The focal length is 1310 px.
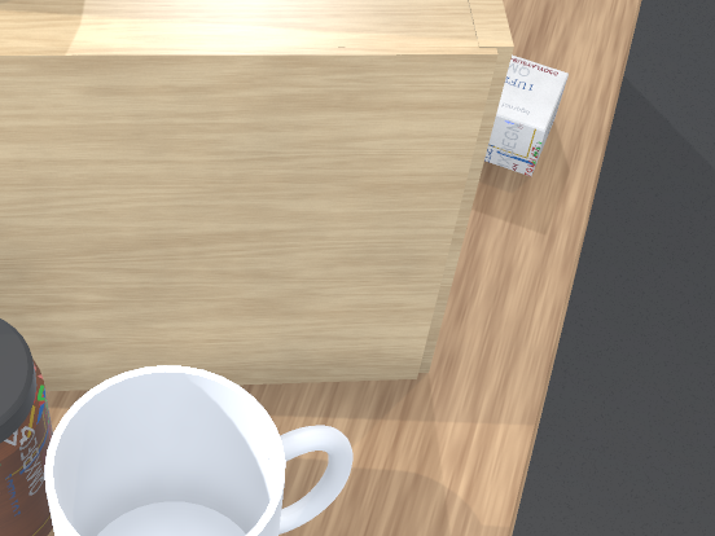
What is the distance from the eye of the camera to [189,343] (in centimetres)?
59.2

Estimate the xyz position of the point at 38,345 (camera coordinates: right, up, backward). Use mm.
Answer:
(-143, -34, -581)

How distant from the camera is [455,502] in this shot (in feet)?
1.957

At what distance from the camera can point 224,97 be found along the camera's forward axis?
47.2 centimetres

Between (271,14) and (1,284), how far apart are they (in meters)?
0.169

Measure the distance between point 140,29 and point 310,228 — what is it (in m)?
0.117

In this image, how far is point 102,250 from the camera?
1.749 feet

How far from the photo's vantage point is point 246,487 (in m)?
0.540

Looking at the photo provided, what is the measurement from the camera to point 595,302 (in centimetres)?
164.1

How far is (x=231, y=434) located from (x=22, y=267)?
111 mm

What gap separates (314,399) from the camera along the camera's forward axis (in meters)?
0.623

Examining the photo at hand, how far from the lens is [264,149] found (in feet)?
1.626

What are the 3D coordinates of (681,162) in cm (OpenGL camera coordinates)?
(44.5, 14.5, -180.7)

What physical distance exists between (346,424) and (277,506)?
151mm

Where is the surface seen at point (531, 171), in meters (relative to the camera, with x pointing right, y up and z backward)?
(0.096, 0.053, -0.722)

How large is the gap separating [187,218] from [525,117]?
0.247 m

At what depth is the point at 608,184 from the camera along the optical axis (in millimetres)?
1768
